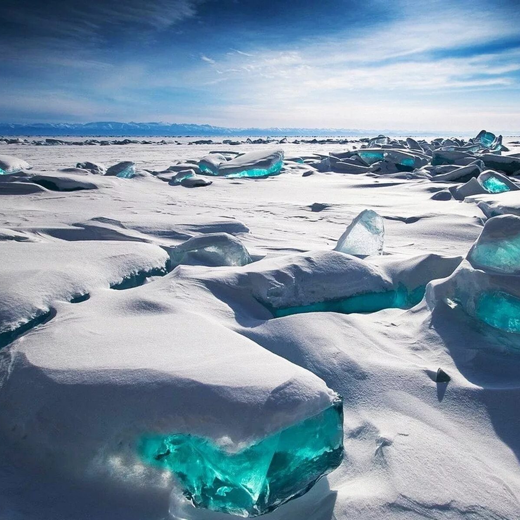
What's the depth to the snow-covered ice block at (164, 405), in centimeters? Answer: 158 cm.
